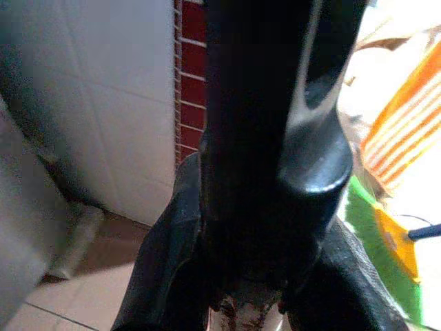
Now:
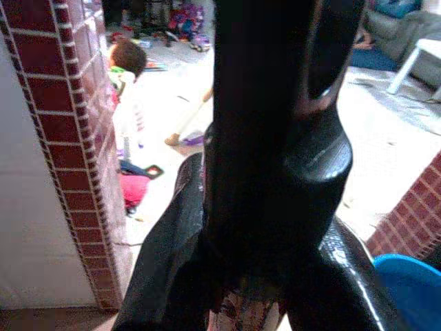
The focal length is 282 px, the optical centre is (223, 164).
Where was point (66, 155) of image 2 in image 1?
[193, 89]
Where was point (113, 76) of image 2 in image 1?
hidden
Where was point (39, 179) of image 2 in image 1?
[163, 107]
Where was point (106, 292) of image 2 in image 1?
hidden
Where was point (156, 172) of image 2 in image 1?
hidden
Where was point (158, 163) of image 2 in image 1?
hidden
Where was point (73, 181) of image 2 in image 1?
[192, 117]
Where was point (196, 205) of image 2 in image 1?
on the gripper
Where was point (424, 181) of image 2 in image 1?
out of view
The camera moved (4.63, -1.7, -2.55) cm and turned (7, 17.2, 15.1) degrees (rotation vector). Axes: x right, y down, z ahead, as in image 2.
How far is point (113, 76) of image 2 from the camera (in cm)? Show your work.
In image 1: hidden, so can't triangulate
Estimated depth ≈ 90.6 cm
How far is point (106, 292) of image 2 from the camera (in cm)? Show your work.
In image 1: hidden, so can't triangulate
Estimated depth ≈ 71.3 cm
